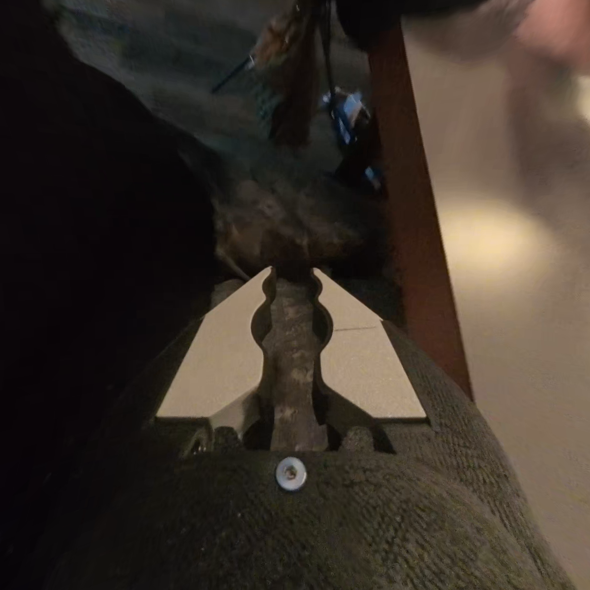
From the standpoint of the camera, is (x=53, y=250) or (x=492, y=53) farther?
(x=492, y=53)

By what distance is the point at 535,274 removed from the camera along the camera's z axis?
138 mm

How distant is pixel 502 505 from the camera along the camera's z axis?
50mm

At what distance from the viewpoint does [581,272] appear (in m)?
0.15

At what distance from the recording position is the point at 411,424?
0.207 ft

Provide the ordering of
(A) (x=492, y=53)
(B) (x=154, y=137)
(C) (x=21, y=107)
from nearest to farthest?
(C) (x=21, y=107), (B) (x=154, y=137), (A) (x=492, y=53)

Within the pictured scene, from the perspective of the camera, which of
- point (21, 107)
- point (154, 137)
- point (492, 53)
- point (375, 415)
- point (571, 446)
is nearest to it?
point (375, 415)

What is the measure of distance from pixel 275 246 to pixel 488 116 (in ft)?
0.54

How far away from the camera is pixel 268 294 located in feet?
0.40

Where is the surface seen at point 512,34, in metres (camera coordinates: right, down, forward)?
(0.165, -0.198, 0.196)

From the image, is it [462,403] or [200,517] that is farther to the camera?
[462,403]

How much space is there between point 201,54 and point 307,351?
4.211ft

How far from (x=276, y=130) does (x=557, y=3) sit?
26.11 inches

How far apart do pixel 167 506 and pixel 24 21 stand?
164 millimetres

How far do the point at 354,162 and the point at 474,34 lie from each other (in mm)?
734

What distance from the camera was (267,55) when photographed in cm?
61.8

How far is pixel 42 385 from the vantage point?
3.73 inches

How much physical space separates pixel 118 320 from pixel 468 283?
0.539 feet

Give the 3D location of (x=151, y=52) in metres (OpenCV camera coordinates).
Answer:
(-0.513, -0.867, 0.915)

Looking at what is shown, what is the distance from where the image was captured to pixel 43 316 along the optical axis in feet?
0.31

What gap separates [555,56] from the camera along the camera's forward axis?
0.20 m

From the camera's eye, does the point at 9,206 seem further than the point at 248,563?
Yes

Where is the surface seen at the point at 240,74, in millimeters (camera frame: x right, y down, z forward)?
(-211, -862, 1003)
